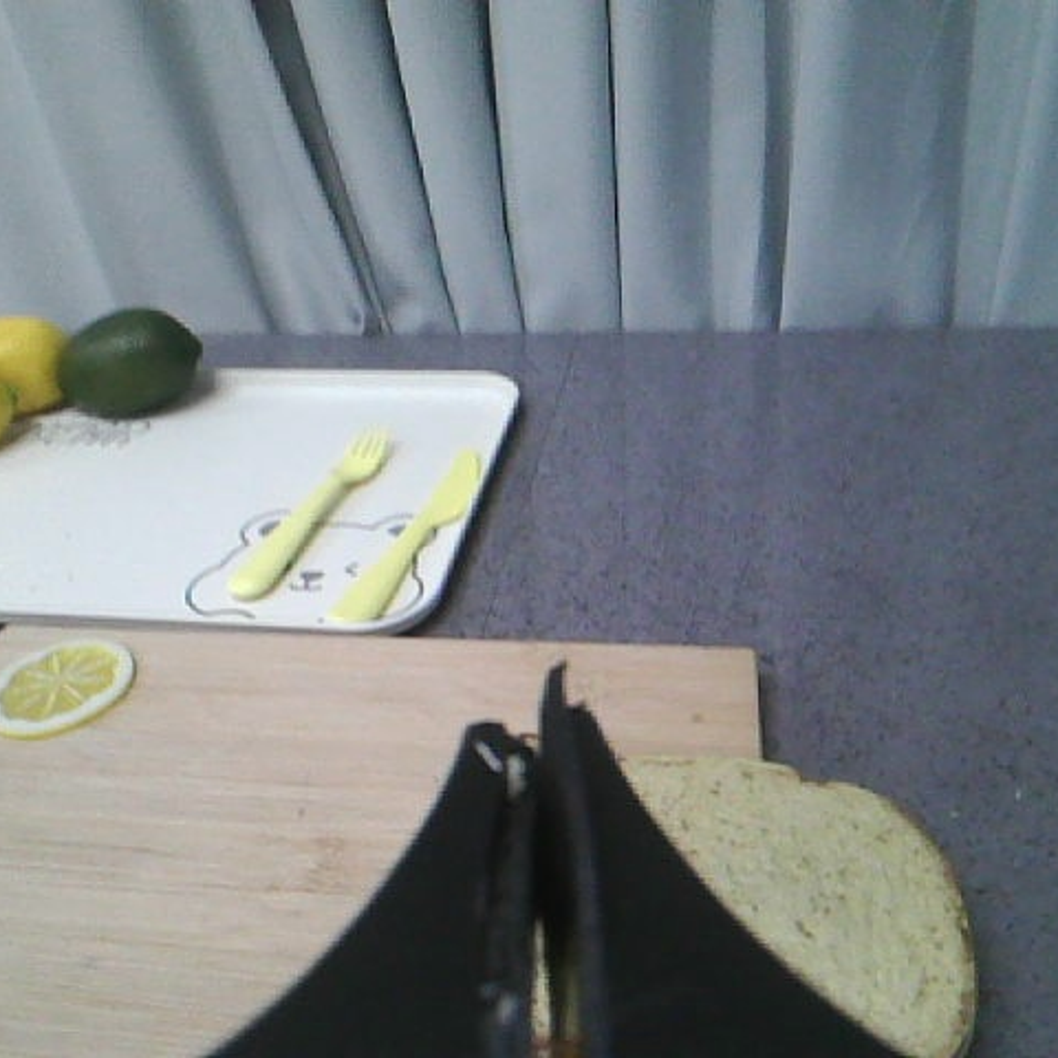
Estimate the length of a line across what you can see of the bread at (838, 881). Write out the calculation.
Physical size ≈ 10.6 cm
Opposite edges: (706, 758), (973, 1008)
Size in pixels = √((973 - 706)² + (1008 - 758)²) = 366 px
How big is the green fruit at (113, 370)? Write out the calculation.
Physical size ≈ 8.7 cm
Opposite edges: (65, 395), (191, 332)
Size in pixels = √((191 - 65)² + (395 - 332)²) = 141 px
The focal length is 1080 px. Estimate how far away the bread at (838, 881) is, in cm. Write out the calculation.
Depth = focal length × physical size / size in pixels = 1080 × 10.6 / 366 = 31.3 cm
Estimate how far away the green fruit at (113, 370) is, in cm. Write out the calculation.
Depth = focal length × physical size / size in pixels = 1080 × 8.7 / 141 = 66.6 cm
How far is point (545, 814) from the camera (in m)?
0.094
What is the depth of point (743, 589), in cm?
49.8
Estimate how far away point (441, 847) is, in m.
0.086
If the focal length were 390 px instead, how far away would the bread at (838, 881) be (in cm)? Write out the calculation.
Depth = focal length × physical size / size in pixels = 390 × 10.6 / 366 = 11.3 cm
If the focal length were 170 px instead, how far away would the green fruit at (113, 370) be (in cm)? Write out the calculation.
Depth = focal length × physical size / size in pixels = 170 × 8.7 / 141 = 10.5 cm
